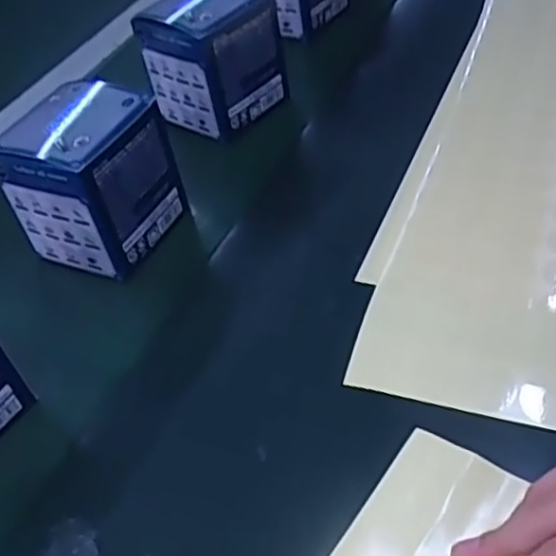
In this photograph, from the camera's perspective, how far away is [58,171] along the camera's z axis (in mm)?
389

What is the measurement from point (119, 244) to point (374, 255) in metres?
0.51

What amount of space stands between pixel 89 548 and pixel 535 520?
0.630 feet

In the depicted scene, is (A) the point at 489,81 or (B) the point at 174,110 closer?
(B) the point at 174,110

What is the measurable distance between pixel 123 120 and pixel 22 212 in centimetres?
9.4

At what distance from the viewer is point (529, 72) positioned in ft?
2.97

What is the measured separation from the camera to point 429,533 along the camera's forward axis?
0.29 meters

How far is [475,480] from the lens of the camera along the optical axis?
30.8cm

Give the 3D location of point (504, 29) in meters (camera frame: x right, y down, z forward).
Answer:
(0.273, -0.299, 0.828)

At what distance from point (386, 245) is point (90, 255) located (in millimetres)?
513

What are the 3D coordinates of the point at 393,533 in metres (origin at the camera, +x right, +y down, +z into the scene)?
(0.049, 0.108, 0.290)

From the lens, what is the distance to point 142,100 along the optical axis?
1.372 ft

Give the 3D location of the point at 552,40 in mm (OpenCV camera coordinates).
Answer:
(340, -295, 853)

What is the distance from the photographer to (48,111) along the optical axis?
425 mm

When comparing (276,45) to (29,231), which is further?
(276,45)

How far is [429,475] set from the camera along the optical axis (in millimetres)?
313

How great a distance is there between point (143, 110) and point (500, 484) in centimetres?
28.9

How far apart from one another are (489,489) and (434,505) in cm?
2.6

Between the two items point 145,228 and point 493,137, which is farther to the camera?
point 493,137

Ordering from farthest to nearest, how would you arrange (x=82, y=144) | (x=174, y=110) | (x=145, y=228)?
(x=174, y=110)
(x=145, y=228)
(x=82, y=144)

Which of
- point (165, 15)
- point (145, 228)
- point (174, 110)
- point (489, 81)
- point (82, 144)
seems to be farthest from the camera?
point (489, 81)

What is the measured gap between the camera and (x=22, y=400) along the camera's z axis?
37.4 cm

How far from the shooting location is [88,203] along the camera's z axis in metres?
0.40
